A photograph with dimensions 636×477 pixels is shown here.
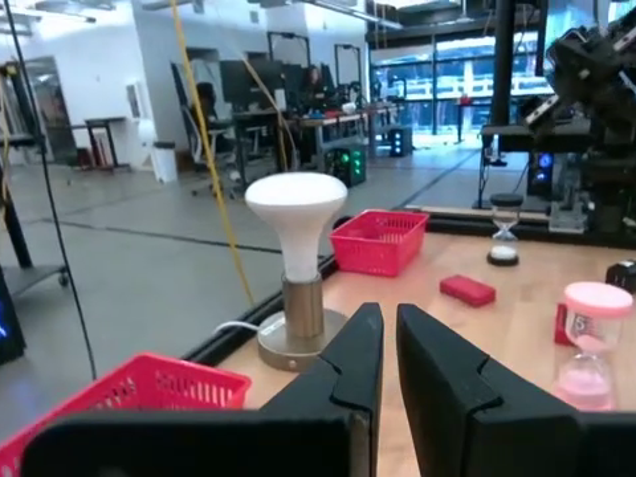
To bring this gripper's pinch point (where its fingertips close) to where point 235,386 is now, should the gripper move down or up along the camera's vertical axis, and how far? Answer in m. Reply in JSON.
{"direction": "down", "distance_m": 0.086}

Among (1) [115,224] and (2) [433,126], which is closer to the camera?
(1) [115,224]

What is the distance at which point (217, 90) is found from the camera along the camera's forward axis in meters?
4.776

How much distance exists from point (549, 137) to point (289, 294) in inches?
35.42

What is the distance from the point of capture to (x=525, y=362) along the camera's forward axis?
0.387 m

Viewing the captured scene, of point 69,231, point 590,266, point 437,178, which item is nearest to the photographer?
point 590,266

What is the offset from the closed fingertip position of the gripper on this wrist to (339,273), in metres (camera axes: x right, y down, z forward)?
(0.015, 0.031, 0.516)

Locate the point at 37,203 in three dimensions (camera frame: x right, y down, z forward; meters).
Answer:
(-2.940, -0.369, 4.697)

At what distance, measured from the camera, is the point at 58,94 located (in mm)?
5840

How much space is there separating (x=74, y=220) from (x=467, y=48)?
15.104ft

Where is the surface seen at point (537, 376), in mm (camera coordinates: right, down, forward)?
(195, 123, 365)

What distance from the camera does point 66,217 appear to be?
184.70 inches

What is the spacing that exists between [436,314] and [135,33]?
589.8 cm

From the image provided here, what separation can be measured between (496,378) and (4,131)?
10.587ft

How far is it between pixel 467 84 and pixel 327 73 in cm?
161.3

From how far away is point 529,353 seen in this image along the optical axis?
40.0cm

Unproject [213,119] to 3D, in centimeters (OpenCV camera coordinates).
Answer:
(-110.8, -127.5, 470.9)

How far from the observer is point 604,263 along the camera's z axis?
0.584 meters

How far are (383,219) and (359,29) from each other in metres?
5.068

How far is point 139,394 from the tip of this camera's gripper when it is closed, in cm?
30.4

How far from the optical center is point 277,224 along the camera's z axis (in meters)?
0.382

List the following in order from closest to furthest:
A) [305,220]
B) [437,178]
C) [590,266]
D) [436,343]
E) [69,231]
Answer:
[436,343]
[305,220]
[590,266]
[69,231]
[437,178]

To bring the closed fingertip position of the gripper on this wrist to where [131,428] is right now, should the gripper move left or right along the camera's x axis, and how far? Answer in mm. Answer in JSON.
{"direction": "left", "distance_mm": 33}

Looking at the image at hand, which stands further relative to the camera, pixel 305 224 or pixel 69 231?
pixel 69 231

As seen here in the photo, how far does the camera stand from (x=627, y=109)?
0.527 m

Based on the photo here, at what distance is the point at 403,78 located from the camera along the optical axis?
198.77 inches

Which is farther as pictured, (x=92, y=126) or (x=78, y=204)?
(x=92, y=126)
